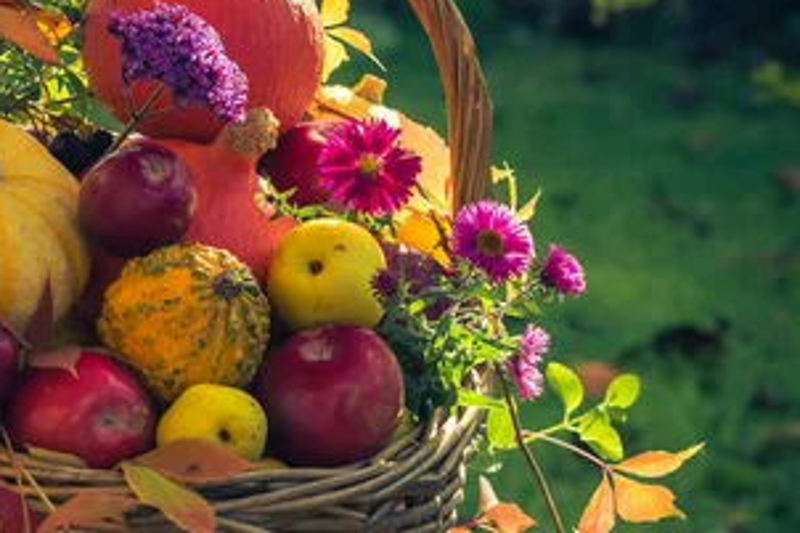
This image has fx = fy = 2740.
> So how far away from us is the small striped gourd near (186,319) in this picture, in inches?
57.3
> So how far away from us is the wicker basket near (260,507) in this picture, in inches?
53.4
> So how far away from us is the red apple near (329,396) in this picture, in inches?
56.5
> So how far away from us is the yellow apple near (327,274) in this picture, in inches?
59.3
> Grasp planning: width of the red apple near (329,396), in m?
0.079
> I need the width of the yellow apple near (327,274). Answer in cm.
6.7
